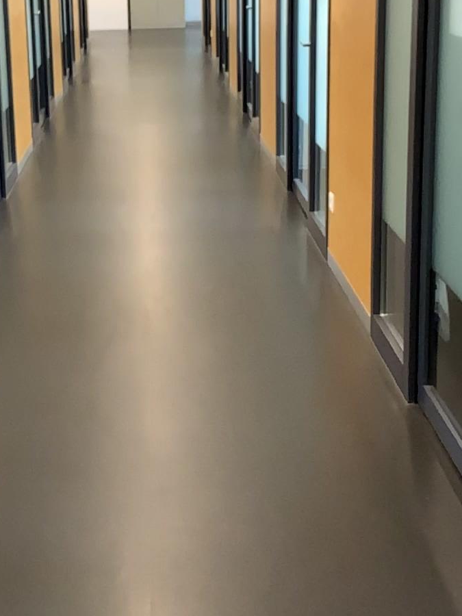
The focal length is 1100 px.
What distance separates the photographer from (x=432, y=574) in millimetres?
2895

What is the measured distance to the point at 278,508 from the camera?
3.20 metres

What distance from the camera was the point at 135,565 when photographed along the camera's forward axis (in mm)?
2922

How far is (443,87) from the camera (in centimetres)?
333

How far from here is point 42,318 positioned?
15.4 feet

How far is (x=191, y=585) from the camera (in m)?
2.84

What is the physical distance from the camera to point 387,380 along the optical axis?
159 inches

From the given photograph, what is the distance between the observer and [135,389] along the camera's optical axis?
399cm

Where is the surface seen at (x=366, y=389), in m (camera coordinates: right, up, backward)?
(0.47, -0.28, -3.97)

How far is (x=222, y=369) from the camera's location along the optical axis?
164 inches
